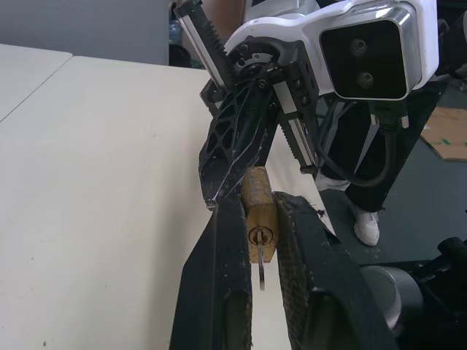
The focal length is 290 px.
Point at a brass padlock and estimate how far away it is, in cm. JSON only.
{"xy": [260, 215], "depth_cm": 9.1}
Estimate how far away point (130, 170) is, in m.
0.304
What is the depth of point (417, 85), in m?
0.129
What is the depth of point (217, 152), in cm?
13.1
